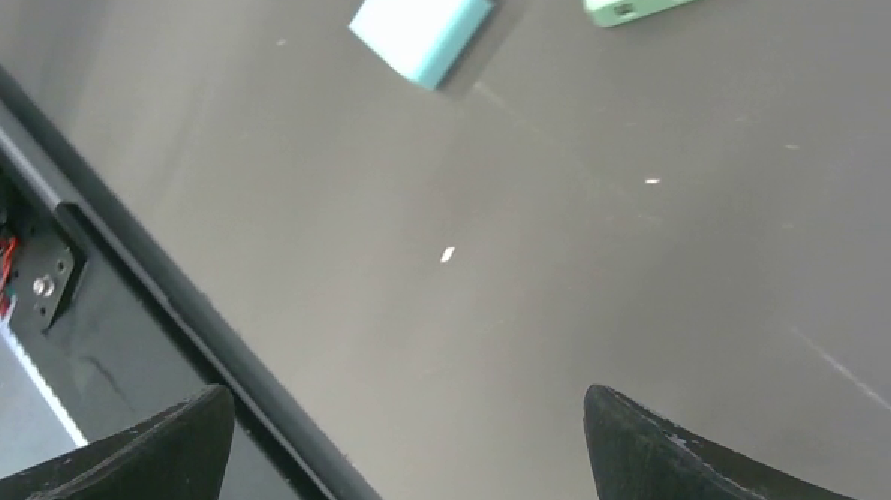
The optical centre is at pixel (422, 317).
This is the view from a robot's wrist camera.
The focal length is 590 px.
Find the displacement vector from the gripper fingertips to the teal plug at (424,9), in cm, with components along the camera axes, x forward, y left, z up.

(8.0, -0.5, 14.1)

